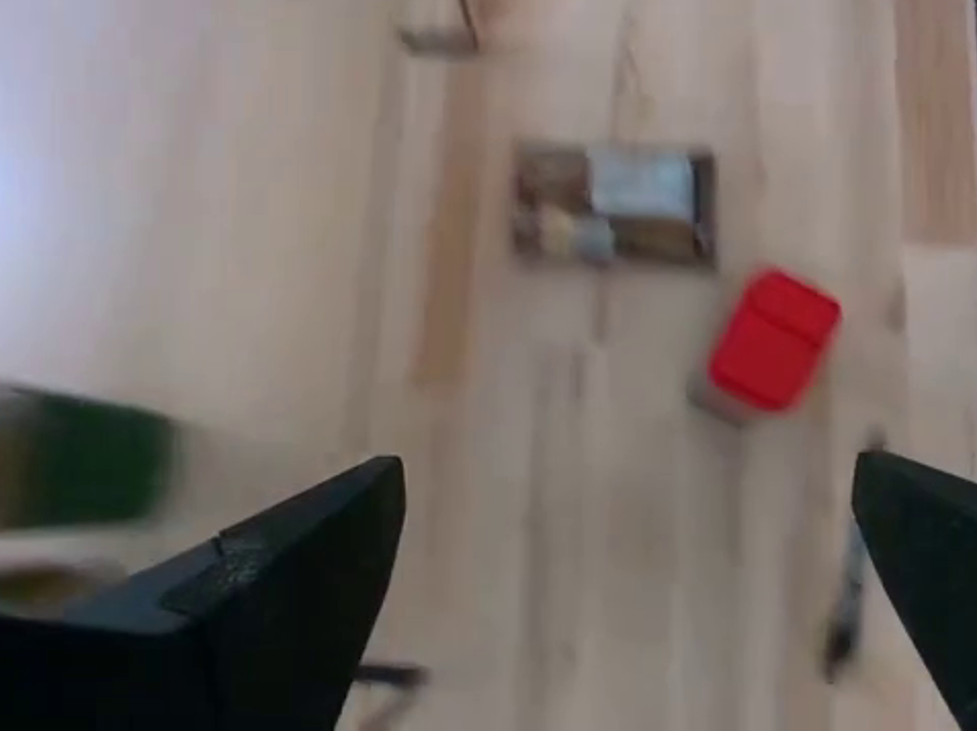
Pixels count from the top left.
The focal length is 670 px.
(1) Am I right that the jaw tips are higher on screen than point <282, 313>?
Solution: no
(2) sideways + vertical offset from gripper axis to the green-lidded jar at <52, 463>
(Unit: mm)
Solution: 253 mm to the left, then 95 mm down
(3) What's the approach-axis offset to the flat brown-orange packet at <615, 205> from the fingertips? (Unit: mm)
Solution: 323 mm
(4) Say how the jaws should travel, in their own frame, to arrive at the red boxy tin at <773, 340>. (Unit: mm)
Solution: 92 mm to the right, then 41 mm down, then 208 mm forward
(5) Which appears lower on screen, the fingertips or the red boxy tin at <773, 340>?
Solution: the fingertips
